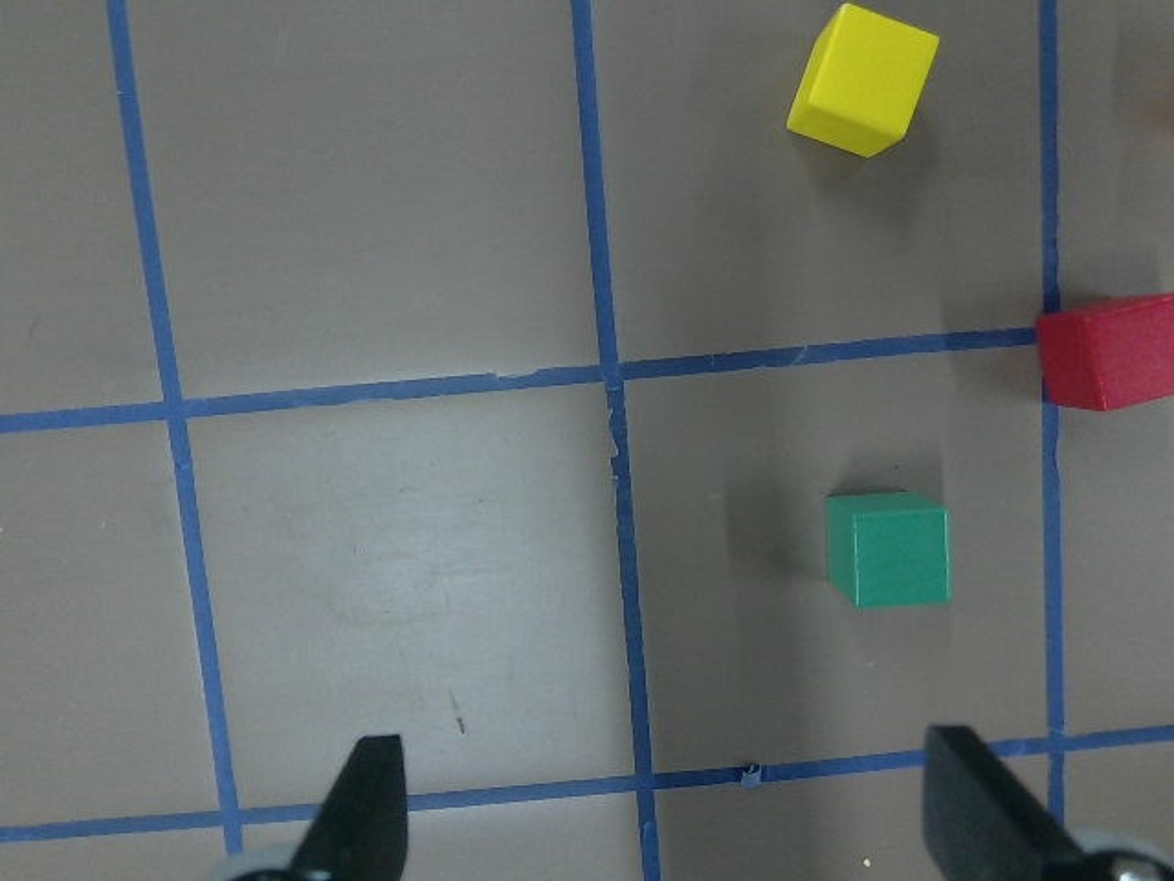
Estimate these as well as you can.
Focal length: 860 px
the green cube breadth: 6 cm
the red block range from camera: 42 cm
